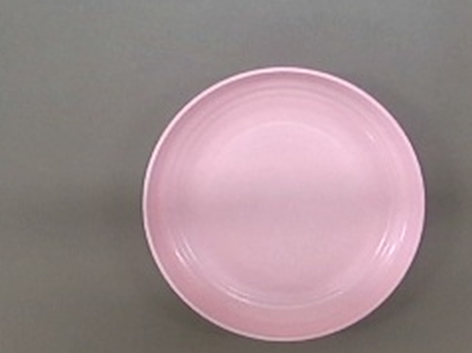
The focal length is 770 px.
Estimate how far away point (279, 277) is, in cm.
57.2
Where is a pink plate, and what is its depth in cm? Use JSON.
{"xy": [285, 184], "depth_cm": 56.0}
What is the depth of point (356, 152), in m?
0.554
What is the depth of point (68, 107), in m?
0.552
